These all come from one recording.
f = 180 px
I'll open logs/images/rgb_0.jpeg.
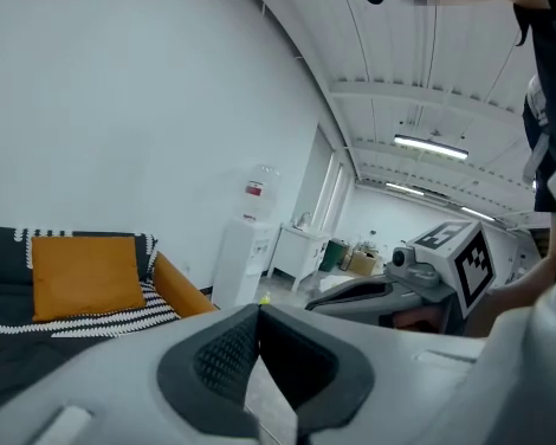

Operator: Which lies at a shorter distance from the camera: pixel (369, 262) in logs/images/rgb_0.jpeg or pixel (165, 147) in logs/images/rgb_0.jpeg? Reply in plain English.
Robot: pixel (165, 147) in logs/images/rgb_0.jpeg
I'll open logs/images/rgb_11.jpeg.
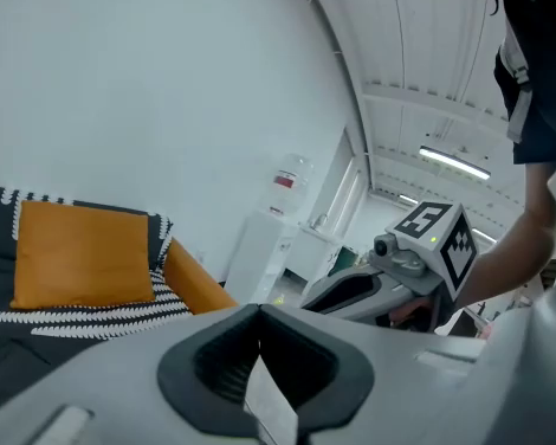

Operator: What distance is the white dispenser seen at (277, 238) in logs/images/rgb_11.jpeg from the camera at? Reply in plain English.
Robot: It's 1.28m away.
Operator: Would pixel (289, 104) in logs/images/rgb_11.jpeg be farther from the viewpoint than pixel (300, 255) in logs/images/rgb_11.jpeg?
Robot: Nope
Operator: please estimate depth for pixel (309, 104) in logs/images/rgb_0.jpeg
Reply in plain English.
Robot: Approximately 2.18m.
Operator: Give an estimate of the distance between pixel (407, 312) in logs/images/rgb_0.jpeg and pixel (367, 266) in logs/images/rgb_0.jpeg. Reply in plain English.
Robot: Estimated: 4.42m.
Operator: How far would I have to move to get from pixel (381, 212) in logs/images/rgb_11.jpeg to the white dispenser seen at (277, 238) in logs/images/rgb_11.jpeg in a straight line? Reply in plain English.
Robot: It's about 5.39m.
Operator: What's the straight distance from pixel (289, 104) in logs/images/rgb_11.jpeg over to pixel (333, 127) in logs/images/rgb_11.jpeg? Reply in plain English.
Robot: About 1.01m.
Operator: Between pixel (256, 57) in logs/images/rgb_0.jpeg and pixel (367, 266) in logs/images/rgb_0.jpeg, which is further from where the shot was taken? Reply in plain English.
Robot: Pixel (367, 266) in logs/images/rgb_0.jpeg is the more distant one.
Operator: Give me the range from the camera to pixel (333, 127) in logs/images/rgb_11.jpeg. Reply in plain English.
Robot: Its depth is about 2.10m.
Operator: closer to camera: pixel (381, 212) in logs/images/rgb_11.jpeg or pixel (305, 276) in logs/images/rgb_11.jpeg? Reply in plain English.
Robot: Looks like pixel (305, 276) in logs/images/rgb_11.jpeg.
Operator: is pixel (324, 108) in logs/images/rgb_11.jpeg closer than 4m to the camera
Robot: Yep
